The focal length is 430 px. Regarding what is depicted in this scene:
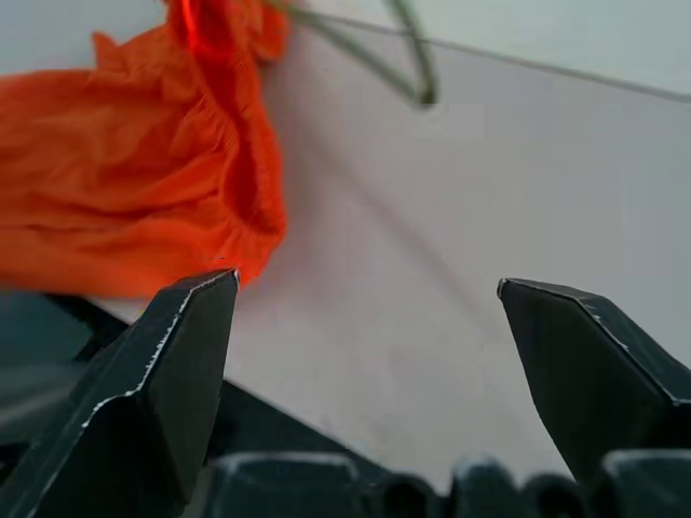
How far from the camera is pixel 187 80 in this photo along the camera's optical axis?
39.0 cm

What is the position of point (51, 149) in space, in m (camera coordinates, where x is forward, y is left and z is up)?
(0.389, 0.267, 0.097)

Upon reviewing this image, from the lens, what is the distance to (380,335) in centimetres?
27.5

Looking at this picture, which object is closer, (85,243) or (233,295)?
(233,295)

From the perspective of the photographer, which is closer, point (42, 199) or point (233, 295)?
point (233, 295)

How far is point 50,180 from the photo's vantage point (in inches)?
14.54

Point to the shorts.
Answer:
[139, 185]

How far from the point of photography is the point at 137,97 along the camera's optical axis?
403mm

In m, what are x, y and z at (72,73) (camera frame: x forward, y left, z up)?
(0.411, 0.261, 0.176)

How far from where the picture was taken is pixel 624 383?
6.2 centimetres

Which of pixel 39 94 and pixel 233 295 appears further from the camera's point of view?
pixel 39 94

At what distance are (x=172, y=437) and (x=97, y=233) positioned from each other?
0.308 m

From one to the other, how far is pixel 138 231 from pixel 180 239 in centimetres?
3.8

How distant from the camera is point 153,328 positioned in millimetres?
66

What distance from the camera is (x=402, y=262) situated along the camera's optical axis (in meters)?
0.306

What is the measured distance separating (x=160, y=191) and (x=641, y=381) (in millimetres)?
337

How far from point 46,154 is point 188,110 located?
0.137m

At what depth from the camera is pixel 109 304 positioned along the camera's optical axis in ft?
0.938
